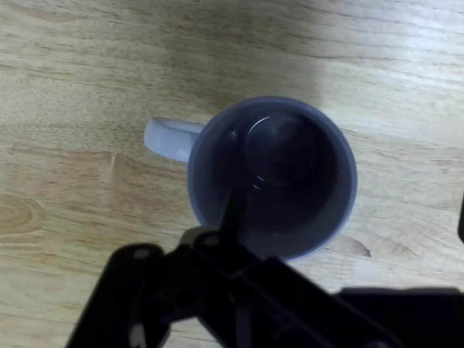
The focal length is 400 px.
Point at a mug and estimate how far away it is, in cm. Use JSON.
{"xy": [269, 147], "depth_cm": 31.7}
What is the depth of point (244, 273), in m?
0.094
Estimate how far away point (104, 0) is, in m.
0.307
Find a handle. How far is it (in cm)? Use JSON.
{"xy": [171, 134], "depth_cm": 21.7}
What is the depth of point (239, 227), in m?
0.127
